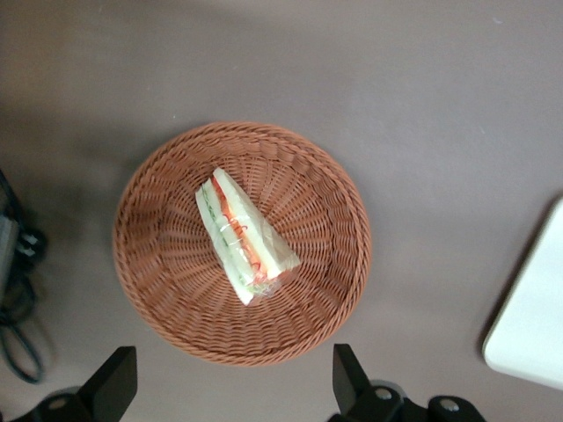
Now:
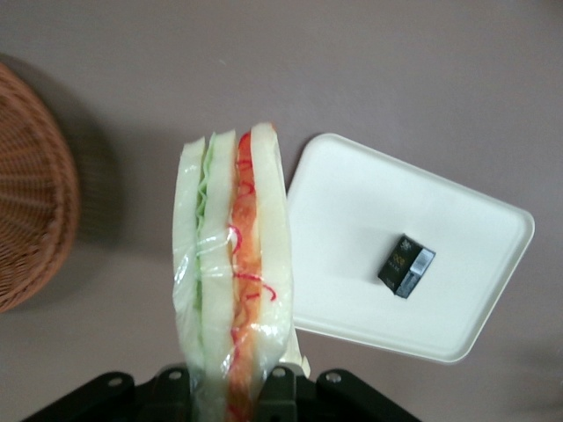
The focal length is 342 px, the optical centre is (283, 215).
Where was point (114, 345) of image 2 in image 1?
hidden
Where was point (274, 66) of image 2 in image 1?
[532, 130]
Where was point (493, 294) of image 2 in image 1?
out of view
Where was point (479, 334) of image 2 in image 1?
out of view
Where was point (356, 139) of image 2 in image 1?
out of view
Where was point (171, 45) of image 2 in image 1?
[440, 119]
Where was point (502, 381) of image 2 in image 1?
out of view
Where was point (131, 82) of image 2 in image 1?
[401, 153]
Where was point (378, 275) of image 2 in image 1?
out of view
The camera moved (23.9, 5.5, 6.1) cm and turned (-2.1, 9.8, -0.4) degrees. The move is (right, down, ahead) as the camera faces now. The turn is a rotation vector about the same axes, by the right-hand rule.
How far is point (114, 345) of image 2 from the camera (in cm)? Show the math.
In image 1: hidden, so can't triangulate
Depth by eye ≈ 45.1 cm
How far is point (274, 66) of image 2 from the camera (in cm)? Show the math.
In image 1: (532, 130)
Lens distortion: small
With the camera's turn undone = (532, 130) rotated by (2.1, -9.8, 0.4) degrees = (454, 127)
Parallax in x = 454 − 274 = 180 px
Pixels from centre = 454 − 283 = 171 px
Depth = (focal length × move right − pixels from centre × move ahead) / parallax = (342 × 23.9 − 171 × 6.1) / 180 = (8173.8 − 1043.1) / 180 = 7130.7 / 180 = 39.6 cm
